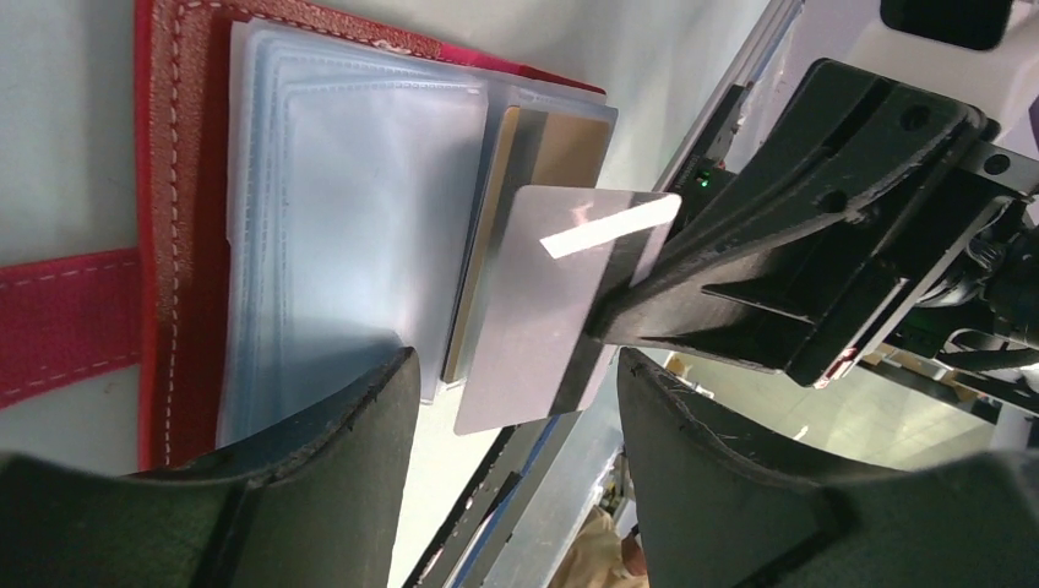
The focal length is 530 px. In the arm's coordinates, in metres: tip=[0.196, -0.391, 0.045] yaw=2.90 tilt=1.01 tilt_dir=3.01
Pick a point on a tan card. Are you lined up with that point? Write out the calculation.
Tan card: at (545, 152)
Going straight down, the gripper lands at: (496, 348)
Gap right in the image ≈ 0.041 m
Gap up in the image ≈ 0.041 m
Image right, in the arm's axes = (cos(yaw), sin(yaw)) = (cos(2.90), sin(2.90)) = (-0.971, 0.239)
Image up, in the arm's axes = (-sin(yaw), cos(yaw)) = (-0.239, -0.971)
Move = gap right × image right + gap up × image up = 0.041 × (-0.971, 0.239) + 0.041 × (-0.239, -0.971) = (-0.050, -0.030) m
New position = tip + move = (0.196, -0.391) + (-0.050, -0.030) = (0.146, -0.421) m
Length of the move = √((-0.050)² + (-0.030)²) = 0.058 m
Lined up (within 0.02 m)? 0.058 ≥ 0.02, so no
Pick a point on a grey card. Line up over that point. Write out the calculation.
Grey card: at (551, 308)
Going straight down, the gripper lands at: (496, 348)
Gap right in the image ≈ 0.017 m
Gap up in the image ≈ 0.008 m
Image right, in the arm's axes = (cos(yaw), sin(yaw)) = (cos(2.90), sin(2.90)) = (-0.971, 0.239)
Image up, in the arm's axes = (-sin(yaw), cos(yaw)) = (-0.239, -0.971)
Move = gap right × image right + gap up × image up = 0.017 × (-0.971, 0.239) + 0.008 × (-0.239, -0.971) = (-0.018, -0.004) m
New position = tip + move = (0.196, -0.391) + (-0.018, -0.004) = (0.178, -0.395) m
Length of the move = √((-0.018)² + (-0.004)²) = 0.018 m
Already lined up (within 0.02 m)? 0.018 < 0.02, so yes
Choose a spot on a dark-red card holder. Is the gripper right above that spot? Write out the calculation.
Dark-red card holder: at (185, 184)
Going straight down, the gripper lands at: (496, 348)
Gap right in the image ≈ -0.047 m
Gap up in the image ≈ 0.075 m
Image right, in the arm's axes = (cos(yaw), sin(yaw)) = (cos(2.90), sin(2.90)) = (-0.971, 0.239)
Image up, in the arm's axes = (-sin(yaw), cos(yaw)) = (-0.239, -0.971)
Move = gap right × image right + gap up × image up = -0.047 × (-0.971, 0.239) + 0.075 × (-0.239, -0.971) = (0.028, -0.084) m
New position = tip + move = (0.196, -0.391) + (0.028, -0.084) = (0.224, -0.475) m
Length of the move = √(0.028² + (-0.084)²) = 0.089 m
Lined up (within 0.02 m)? 0.089 ≥ 0.02, so no
